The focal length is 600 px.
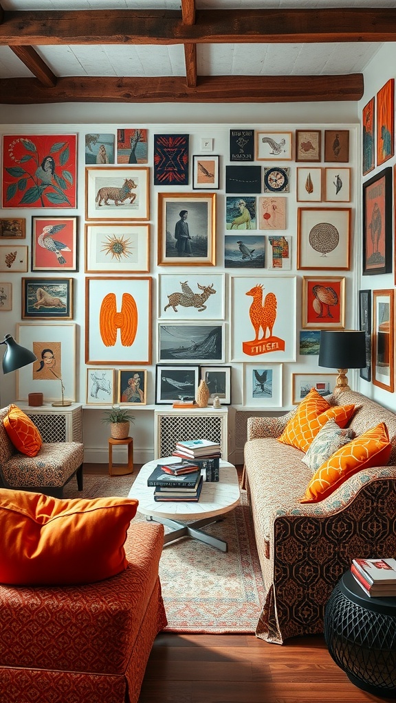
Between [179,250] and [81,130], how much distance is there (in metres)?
1.39

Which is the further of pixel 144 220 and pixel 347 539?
pixel 144 220

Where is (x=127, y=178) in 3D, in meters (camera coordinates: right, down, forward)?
(-0.63, -1.55, 5.40)

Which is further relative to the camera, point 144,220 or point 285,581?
point 144,220

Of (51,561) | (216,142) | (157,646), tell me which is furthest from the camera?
(216,142)

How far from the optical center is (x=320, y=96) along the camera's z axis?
530 centimetres

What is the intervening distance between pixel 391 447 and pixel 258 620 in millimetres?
1011

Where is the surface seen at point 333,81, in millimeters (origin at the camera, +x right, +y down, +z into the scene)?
(1172, -2348, 5219)

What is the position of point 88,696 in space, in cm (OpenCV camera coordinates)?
(-33, 105, 182)

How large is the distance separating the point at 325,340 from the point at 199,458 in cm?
149

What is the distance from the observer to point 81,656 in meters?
1.83

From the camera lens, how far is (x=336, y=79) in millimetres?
5211

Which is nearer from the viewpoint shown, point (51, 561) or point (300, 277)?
point (51, 561)

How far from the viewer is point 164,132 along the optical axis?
17.6 feet

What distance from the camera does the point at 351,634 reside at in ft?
7.24

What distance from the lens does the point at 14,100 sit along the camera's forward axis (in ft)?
17.8

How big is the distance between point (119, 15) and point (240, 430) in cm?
348

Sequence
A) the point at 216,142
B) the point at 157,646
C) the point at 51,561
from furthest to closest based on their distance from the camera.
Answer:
the point at 216,142, the point at 157,646, the point at 51,561

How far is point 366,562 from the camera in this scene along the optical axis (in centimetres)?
240

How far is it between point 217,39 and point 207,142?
4.51ft

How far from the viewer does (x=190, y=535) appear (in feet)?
12.4

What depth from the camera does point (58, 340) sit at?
5508 millimetres

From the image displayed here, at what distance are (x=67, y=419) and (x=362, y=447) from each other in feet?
9.82
